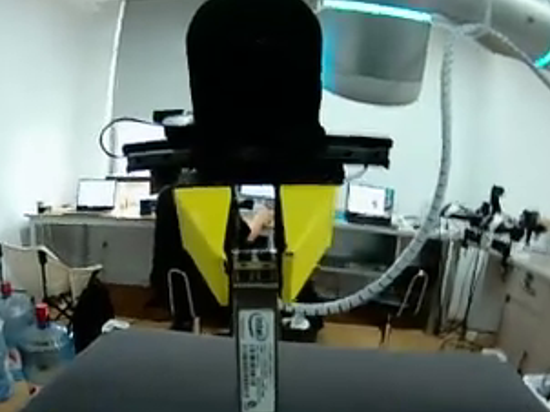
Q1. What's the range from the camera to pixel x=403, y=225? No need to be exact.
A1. About 2.5 m.

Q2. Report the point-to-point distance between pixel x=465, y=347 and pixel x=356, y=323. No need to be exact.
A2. About 0.8 m.

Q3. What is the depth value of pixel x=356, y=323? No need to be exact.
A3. About 2.6 m.

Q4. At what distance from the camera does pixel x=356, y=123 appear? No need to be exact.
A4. About 2.8 m.

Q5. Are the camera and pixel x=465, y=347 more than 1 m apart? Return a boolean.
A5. True

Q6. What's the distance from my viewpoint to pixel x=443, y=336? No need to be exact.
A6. About 2.4 m.

